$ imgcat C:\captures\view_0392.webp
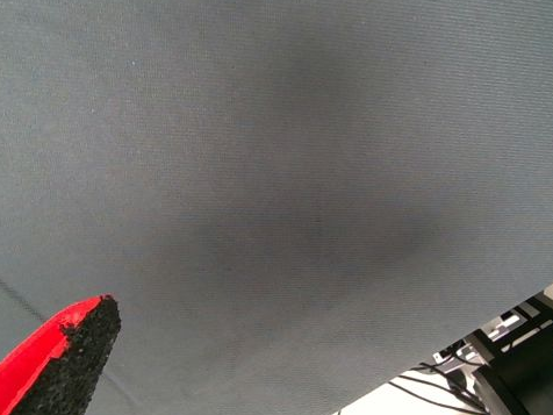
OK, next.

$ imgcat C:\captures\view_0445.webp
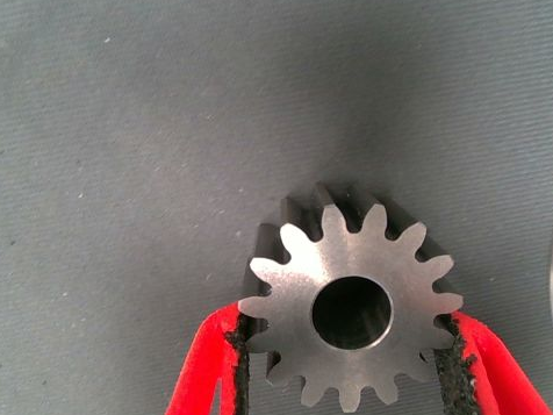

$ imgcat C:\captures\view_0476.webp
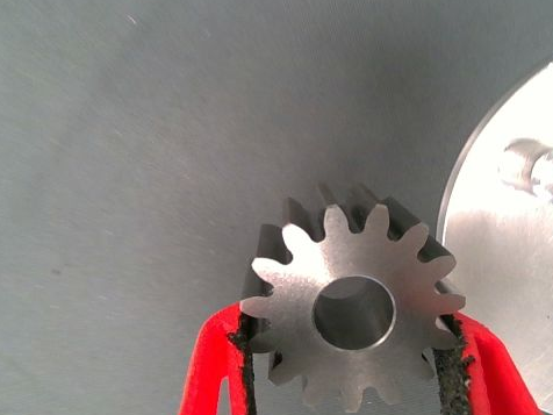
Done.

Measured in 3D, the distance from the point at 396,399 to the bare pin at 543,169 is seven centimetres.
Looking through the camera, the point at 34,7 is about fourteen centimetres away.
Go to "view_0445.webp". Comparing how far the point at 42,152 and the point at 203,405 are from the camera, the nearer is the point at 203,405.
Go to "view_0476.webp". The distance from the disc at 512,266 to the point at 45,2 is seventeen centimetres.
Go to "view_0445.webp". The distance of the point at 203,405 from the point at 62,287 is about five centimetres.
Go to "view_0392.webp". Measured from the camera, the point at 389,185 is eighteen centimetres away.
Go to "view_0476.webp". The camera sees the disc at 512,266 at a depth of fourteen centimetres.
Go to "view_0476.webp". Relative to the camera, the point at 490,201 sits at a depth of fourteen centimetres.
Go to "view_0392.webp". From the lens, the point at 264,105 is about sixteen centimetres away.
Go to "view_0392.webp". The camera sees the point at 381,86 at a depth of sixteen centimetres.
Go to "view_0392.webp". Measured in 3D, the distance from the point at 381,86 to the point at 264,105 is four centimetres.
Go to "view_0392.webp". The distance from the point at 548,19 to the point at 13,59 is eighteen centimetres.
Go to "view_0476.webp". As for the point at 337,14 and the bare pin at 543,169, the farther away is the point at 337,14.
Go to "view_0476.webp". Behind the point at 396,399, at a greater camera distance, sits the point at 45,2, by six centimetres.
